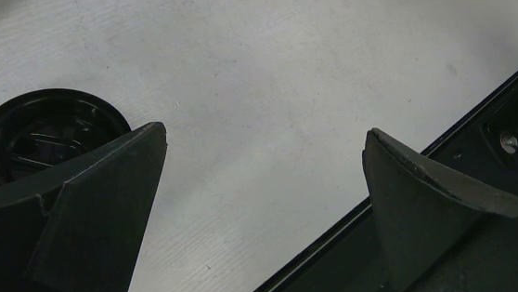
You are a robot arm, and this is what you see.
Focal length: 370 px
**Question:** tool tip to the black lid @ column 43, row 128, distance please
(1) 53 millimeters
(2) 186 millimeters
(3) 99 millimeters
(4) 28 millimeters
**Answer:** (2)

